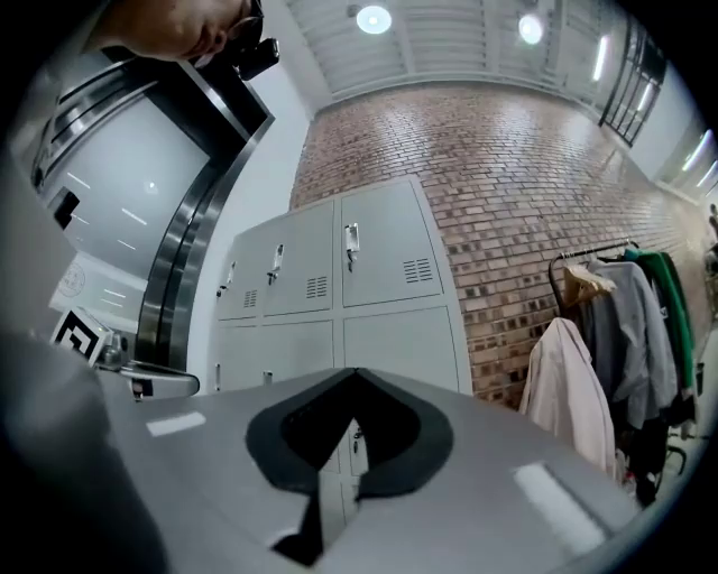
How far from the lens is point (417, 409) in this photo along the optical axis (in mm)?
58

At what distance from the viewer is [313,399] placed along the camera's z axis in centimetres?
6.4

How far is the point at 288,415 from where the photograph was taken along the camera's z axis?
51 millimetres
